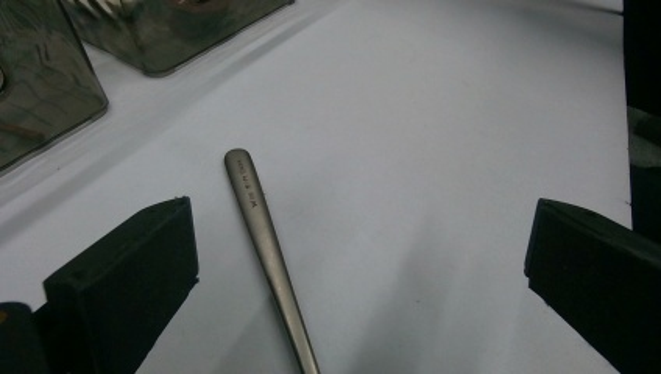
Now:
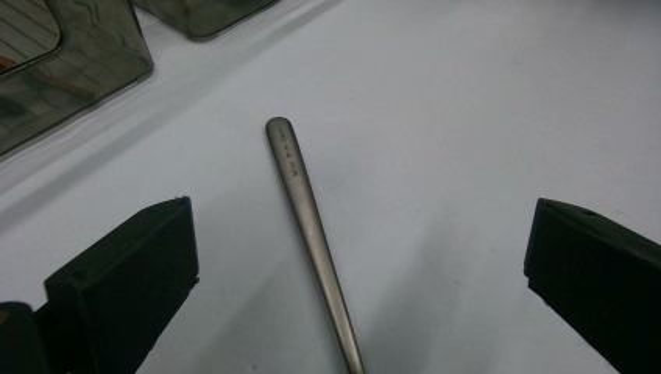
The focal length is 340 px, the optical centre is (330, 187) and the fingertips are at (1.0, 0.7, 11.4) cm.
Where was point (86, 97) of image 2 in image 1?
[36, 138]
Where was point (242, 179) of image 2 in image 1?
[200, 214]
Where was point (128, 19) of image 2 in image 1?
[79, 58]
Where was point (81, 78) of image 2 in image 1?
[30, 119]
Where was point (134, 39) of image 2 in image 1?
[87, 78]
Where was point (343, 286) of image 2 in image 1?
[304, 315]
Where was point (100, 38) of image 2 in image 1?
[50, 78]
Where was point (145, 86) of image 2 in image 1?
[100, 124]
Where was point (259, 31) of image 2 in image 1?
[216, 65]
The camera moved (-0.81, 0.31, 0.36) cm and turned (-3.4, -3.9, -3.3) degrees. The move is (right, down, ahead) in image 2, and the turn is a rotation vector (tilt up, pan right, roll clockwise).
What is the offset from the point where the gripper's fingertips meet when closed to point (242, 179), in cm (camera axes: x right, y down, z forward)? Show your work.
Same point in image 1: (200, 214)
Lens distortion: small
Corrected for the turn = (200, 214) rotated by (3.4, 3.9, 3.3) degrees = (225, 187)
Disparity in x = 225 - 242 = -17 px
Pixels from centre = 225 - 330 = -105 px
Depth = (focal length × move right - pixels from centre × move ahead) / disparity = (340 × (-0.81) - (-105) × 0.36) / (-17) = (-275.4 - (-37.8)) / (-17) = -237.6 / (-17) = 14.0 cm
Right of the camera = (x - centre x) × depth / focal length = (242 - 330) × 14.0 / 340 = -3.6 cm
Down from the camera = (y - centre y) × depth / focal length = (179 - 187) × 14.0 / 340 = -0.3 cm
From the fingertips = (right, down, depth) - fingertips = (-3.6, -0.3, 14.0) - (1.0, 0.7, 11.4) = (-4.6, -1.0, 2.6) cm
Between the fingers? no
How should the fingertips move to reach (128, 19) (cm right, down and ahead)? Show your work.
Same point in image 1: (79, 58)
Lens distortion: small
Corrected for the turn = (79, 58) rotated by (3.4, 3.9, 3.3) degrees = (115, 27)
Disparity in x = 115 - 128 = -13 px
Pixels from centre = 115 - 330 = -215 px
Depth = (focal length × move right - pixels from centre × move ahead) / disparity = (340 × (-0.81) - (-215) × 0.36) / (-13) = (-275.4 - (-77.4)) / (-13) = -198 / (-13) = 15.2 cm
Right of the camera ≈ -9.2 cm
Down from the camera ≈ -7.6 cm
From the fingertips = (right, down, depth) - fingertips = (-9.2, -7.6, 15.2) - (1.0, 0.7, 11.4) = (-10.2, -8.3, 3.8) cm
Between the fingers? no
